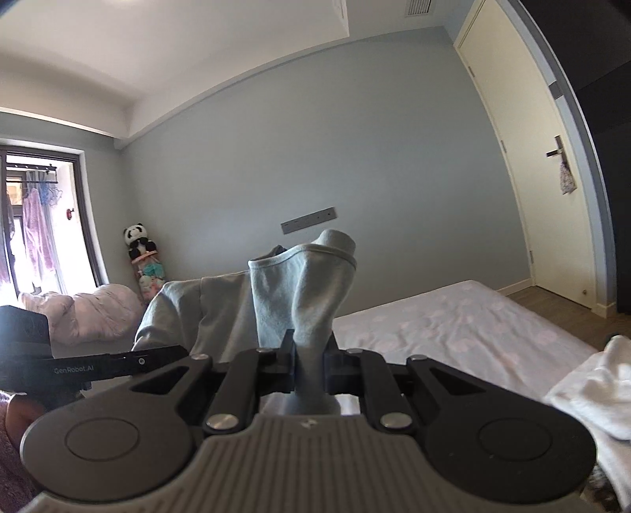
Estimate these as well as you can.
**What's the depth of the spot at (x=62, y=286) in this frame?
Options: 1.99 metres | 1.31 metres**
1.99 metres

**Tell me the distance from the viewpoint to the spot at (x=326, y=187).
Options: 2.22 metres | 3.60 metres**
2.22 metres

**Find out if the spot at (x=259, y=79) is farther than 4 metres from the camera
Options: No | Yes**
No

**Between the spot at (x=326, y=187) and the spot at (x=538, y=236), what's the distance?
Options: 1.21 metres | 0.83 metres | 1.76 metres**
1.76 metres

